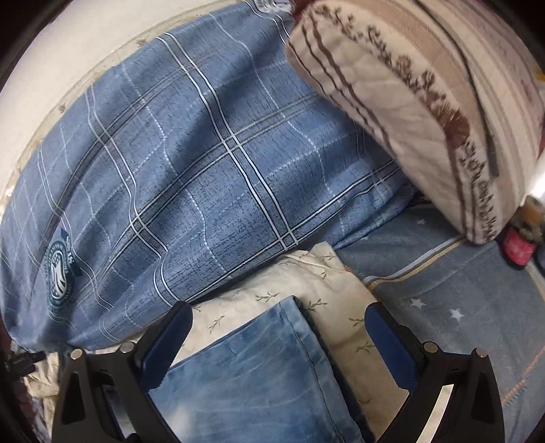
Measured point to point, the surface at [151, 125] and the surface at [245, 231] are twenty centimetres apart.
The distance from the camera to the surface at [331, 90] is sixteen centimetres.
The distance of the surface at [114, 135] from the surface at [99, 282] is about twenty-two centimetres.
